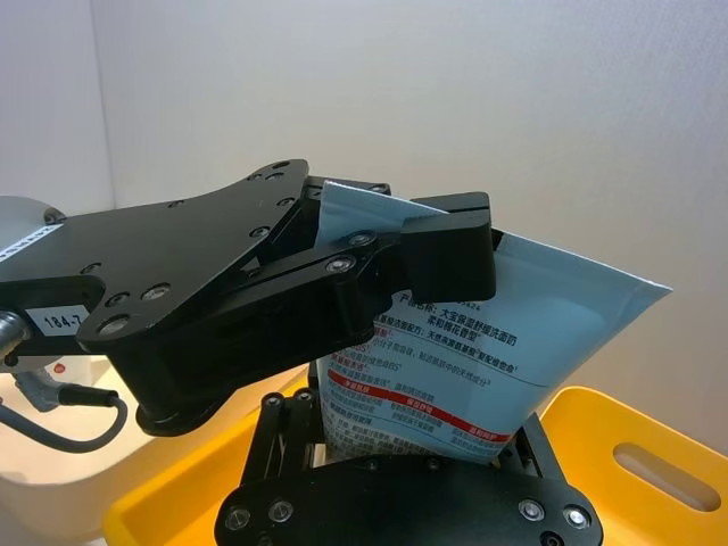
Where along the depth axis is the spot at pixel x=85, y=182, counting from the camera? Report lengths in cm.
approx. 71.0 cm
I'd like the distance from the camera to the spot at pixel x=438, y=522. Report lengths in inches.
approx. 4.1 in
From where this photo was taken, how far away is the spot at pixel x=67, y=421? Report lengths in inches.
approx. 16.3 in
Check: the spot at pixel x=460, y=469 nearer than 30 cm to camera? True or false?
true
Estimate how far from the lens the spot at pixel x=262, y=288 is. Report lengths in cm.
approx. 9.5 cm
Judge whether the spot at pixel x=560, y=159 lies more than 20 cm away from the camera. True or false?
true
